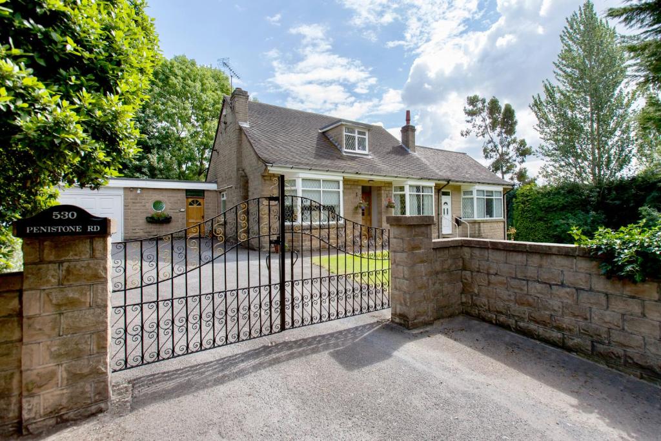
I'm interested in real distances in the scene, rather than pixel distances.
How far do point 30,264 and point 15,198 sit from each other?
0.87 meters

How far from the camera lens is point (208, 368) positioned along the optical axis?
3.39 m

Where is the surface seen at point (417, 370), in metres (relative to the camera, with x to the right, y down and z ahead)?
(0.99, 1.71, 3.38)

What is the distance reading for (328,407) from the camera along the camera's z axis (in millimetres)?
2734

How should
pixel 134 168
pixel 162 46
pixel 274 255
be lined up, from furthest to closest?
1. pixel 134 168
2. pixel 274 255
3. pixel 162 46

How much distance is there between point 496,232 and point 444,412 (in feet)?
64.7

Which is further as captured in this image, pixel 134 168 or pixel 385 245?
pixel 134 168

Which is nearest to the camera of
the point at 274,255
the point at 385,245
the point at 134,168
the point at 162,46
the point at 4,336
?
the point at 4,336

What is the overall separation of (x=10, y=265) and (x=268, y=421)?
3218 millimetres

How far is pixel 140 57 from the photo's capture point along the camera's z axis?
114 inches

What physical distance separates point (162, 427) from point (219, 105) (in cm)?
2736

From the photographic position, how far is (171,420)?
254 centimetres

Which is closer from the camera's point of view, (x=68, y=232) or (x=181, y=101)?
(x=68, y=232)

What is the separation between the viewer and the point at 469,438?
7.72ft

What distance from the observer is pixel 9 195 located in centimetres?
266

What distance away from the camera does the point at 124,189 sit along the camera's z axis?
13.7m

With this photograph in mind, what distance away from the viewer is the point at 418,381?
3.17m

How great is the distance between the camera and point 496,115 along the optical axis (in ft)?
99.4

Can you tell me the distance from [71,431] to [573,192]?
19.3 m

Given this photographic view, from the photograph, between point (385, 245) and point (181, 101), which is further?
point (181, 101)

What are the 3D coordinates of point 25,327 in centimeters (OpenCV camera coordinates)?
(-239, 84, 233)

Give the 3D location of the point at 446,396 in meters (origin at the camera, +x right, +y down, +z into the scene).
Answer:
(1.14, 1.72, 2.92)

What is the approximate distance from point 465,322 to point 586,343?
1.50m
